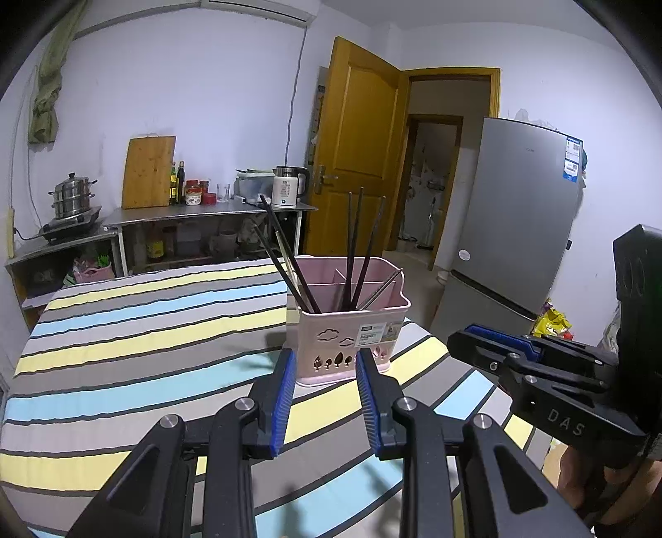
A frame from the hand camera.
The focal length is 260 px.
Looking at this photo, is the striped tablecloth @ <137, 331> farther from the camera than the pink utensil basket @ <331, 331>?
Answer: yes
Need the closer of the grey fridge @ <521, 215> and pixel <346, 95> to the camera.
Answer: The grey fridge @ <521, 215> is nearer.
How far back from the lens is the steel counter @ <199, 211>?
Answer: The steel counter @ <199, 211> sits about 1115 mm away.
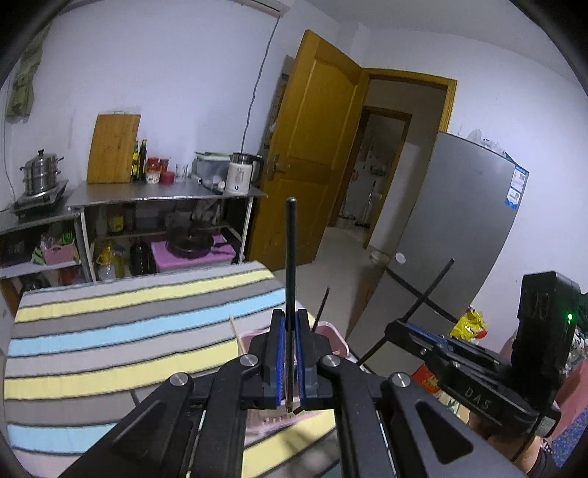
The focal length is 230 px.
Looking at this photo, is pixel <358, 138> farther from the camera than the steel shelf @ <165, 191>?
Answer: yes
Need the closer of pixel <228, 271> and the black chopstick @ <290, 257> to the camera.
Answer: The black chopstick @ <290, 257> is nearer.
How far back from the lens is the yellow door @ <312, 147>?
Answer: The yellow door @ <312, 147> sits about 1533 mm away.
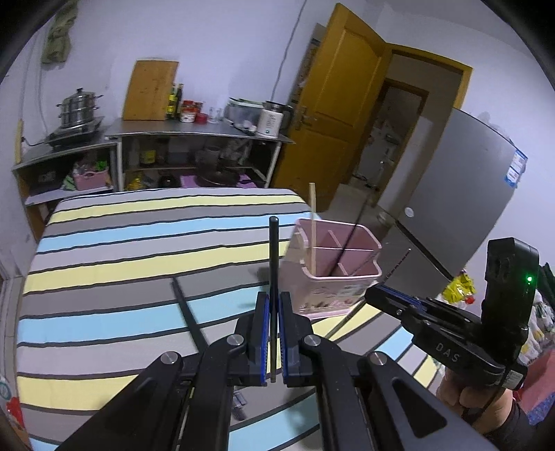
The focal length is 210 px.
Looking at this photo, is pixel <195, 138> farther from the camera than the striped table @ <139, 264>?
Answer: yes
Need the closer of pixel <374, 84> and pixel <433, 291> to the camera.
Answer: Pixel <433, 291> is nearer.
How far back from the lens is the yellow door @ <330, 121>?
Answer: The yellow door @ <330, 121> sits about 1473 mm away.
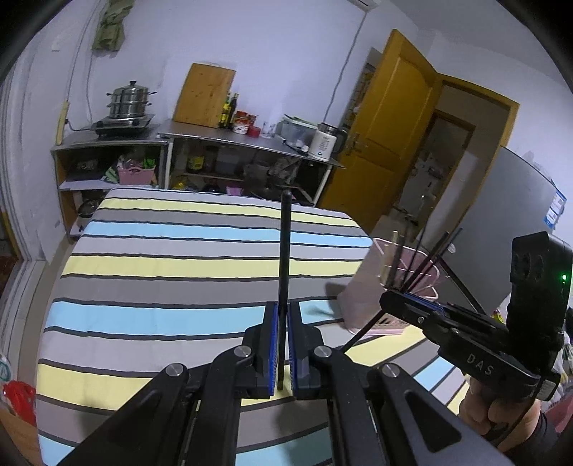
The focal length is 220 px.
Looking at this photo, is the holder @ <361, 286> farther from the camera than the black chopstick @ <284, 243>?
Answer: yes
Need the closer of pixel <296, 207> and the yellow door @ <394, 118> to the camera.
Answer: Pixel <296, 207> is nearer.
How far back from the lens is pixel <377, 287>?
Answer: Pixel <377, 287> sits about 306 mm away.
